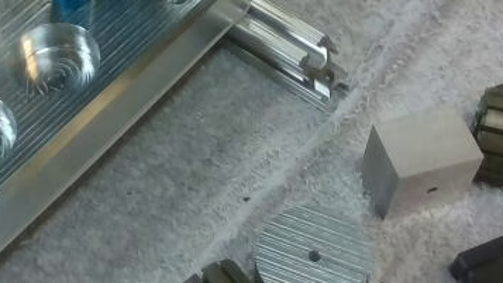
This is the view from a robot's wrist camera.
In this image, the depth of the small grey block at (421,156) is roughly 0.363 meters.
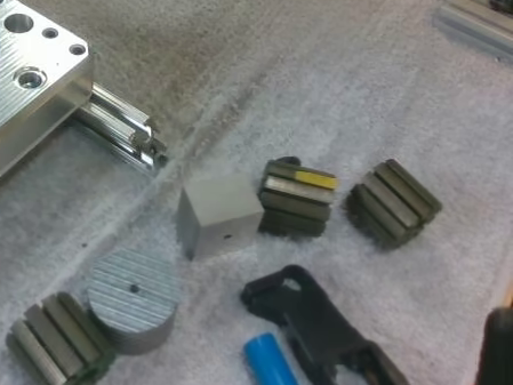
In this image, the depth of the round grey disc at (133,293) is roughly 0.352 meters.
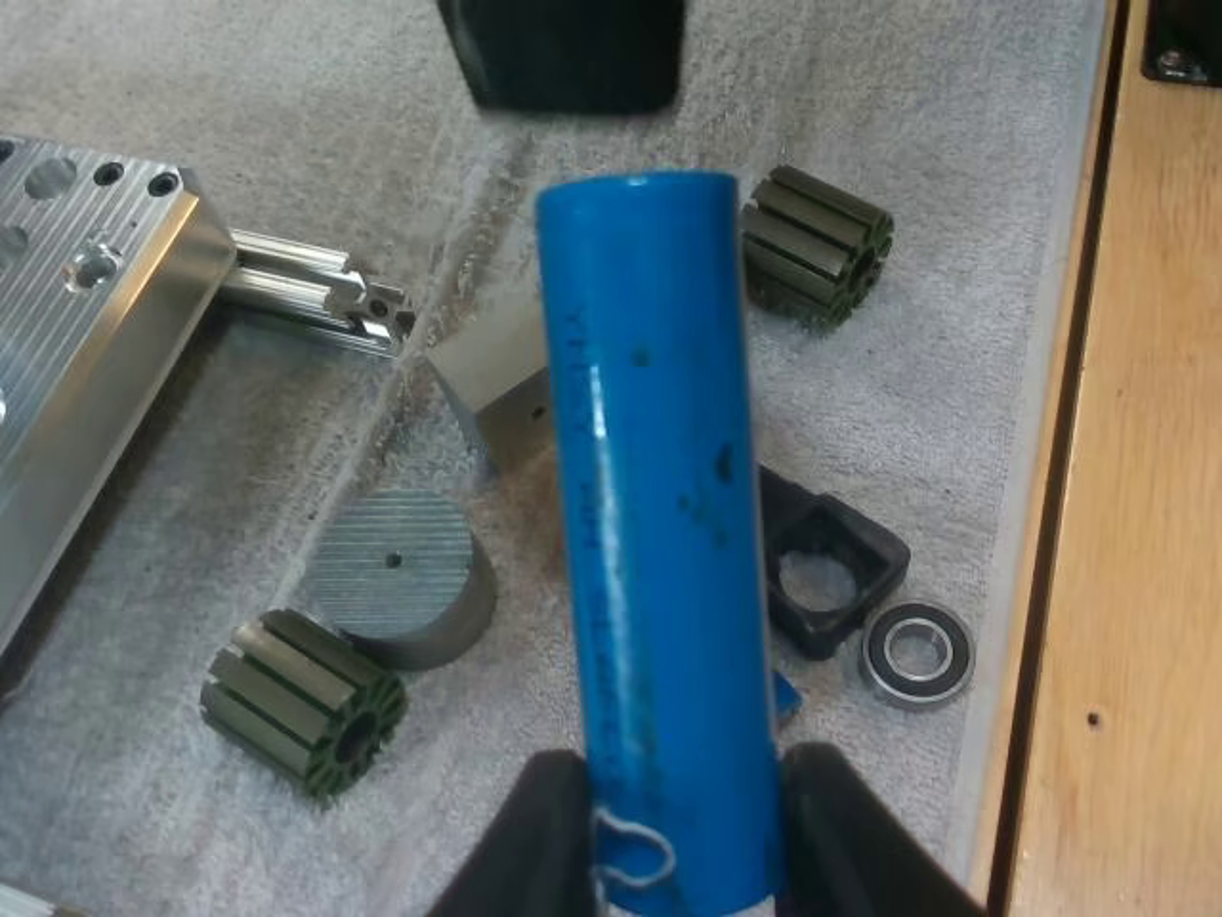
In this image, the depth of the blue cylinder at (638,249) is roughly 0.079 meters.
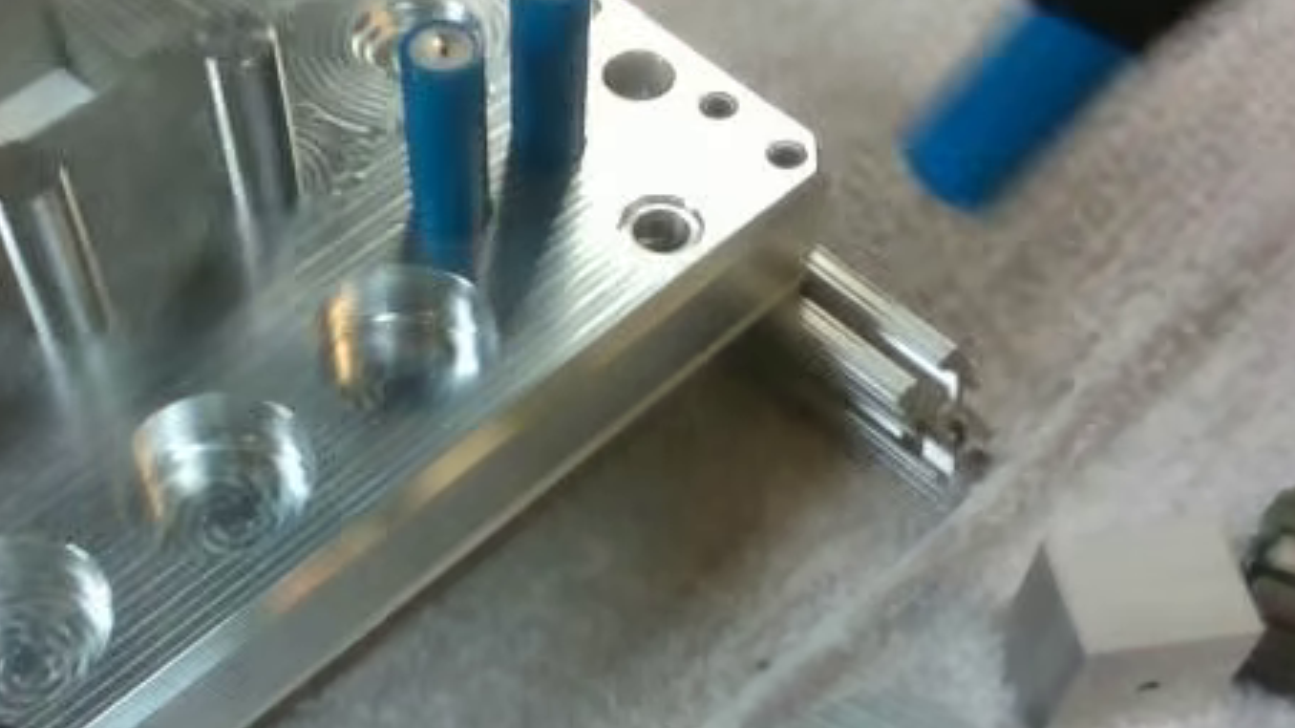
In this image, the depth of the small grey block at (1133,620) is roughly 0.358 meters.
